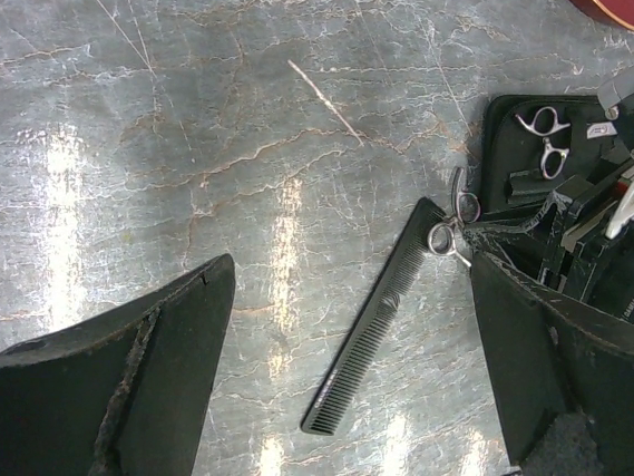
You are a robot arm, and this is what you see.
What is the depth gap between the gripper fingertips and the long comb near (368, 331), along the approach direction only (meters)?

0.050 meters.

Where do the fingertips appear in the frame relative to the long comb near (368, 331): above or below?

Above.

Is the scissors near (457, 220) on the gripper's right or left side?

Right.

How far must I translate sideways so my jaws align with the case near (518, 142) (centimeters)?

12.4 centimeters right.

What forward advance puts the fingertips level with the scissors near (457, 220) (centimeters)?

12.2 centimeters.

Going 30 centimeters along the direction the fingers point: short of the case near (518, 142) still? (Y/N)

N.

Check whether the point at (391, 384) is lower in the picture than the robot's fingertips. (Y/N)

Y.

